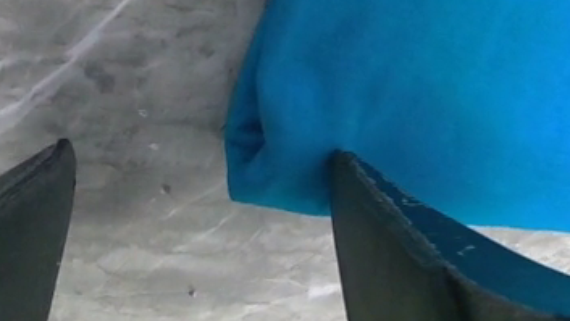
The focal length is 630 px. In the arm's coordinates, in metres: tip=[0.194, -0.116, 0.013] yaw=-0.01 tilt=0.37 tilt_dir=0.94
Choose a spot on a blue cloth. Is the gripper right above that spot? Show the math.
Blue cloth: at (506, 13)
Spot straight below the gripper: (194, 140)
Error right in the picture ~ 0.072 m
Error up in the picture ~ 0.033 m
Picture right, in the arm's axes = (cos(yaw), sin(yaw)) = (cos(-0.01), sin(-0.01)) = (1.000, -0.010)
Picture up, in the arm's axes = (-sin(yaw), cos(yaw)) = (0.010, 1.000)
Move = error right * picture right + error up * picture up = 0.072 * (1.000, -0.010) + 0.033 * (0.010, 1.000) = (0.072, 0.032) m
New position = tip + move = (0.194, -0.116) + (0.072, 0.032) = (0.266, -0.084) m
Distance to move = sqrt(0.072**2 + 0.032**2) = 0.079 m
Lined up (within 0.02 m)? 0.079 >= 0.02, so no
